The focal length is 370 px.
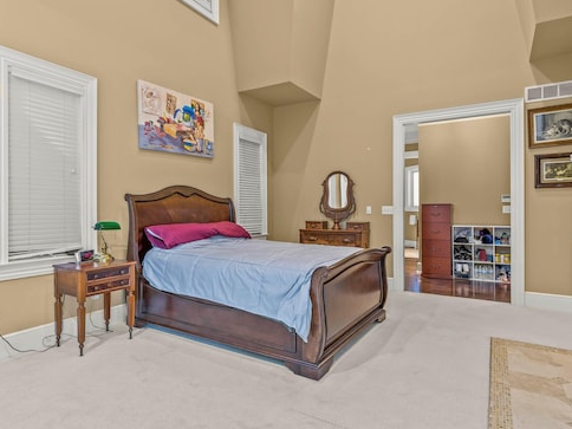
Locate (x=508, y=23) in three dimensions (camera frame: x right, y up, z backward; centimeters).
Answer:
(262, 225, -450)

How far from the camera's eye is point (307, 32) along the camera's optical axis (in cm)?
509

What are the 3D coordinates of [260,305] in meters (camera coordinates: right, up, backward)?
(-0.19, -0.68, -2.76)

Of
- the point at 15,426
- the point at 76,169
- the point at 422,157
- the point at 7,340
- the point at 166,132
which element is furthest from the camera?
the point at 422,157

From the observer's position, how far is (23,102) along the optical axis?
3.00m

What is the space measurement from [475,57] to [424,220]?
2.88 metres

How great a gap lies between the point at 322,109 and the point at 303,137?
518 millimetres

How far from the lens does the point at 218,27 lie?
16.4ft

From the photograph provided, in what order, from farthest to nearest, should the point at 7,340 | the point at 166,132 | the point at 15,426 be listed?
the point at 166,132
the point at 7,340
the point at 15,426

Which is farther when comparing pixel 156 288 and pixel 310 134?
pixel 310 134

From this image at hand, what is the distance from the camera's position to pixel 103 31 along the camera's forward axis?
3586mm

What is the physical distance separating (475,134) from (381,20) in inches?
106

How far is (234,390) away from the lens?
234 centimetres

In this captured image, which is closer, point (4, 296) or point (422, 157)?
point (4, 296)

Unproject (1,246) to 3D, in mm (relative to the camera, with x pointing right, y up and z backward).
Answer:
(-2176, -244, -2803)

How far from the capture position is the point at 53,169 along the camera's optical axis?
10.6 feet

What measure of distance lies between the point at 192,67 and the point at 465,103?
3.45 m

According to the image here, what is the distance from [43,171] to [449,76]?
4751 mm

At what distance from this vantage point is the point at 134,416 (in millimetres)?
2027

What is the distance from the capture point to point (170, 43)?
4287mm

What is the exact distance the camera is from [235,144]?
5.34 meters

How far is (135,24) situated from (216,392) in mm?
3655

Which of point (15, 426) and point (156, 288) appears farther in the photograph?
point (156, 288)
